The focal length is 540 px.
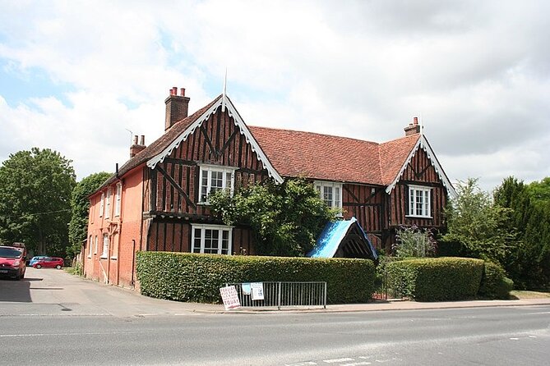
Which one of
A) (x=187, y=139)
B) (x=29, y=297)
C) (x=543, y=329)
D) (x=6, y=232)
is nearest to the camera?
(x=543, y=329)

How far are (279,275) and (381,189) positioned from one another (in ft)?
40.6

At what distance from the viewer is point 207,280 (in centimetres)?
1962

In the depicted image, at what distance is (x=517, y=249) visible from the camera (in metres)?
30.2

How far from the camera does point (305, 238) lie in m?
25.2

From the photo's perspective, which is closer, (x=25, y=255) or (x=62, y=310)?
(x=62, y=310)

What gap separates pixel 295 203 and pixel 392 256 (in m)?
7.56

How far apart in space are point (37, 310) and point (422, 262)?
16.1 metres

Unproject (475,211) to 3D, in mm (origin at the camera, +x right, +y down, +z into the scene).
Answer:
(11344, 1604, 30500)

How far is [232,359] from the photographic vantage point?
9.11 m

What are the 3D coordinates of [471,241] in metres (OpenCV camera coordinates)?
(10.87, 3.25, 29.83)

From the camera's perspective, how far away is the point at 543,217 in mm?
30891

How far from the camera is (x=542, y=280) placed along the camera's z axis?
3150 cm

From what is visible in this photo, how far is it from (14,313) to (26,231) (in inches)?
2150

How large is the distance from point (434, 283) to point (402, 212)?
7.06 metres

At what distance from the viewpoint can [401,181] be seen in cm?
3109

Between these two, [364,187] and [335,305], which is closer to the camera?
[335,305]

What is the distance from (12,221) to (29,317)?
56.2 m

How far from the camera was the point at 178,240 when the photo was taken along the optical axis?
23.3 metres

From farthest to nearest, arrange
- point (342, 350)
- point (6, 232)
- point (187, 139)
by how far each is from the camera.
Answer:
1. point (6, 232)
2. point (187, 139)
3. point (342, 350)

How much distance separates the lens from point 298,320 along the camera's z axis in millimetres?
16031

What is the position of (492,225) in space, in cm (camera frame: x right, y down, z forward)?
(1186, 231, 2948)

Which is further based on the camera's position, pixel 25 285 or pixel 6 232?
pixel 6 232
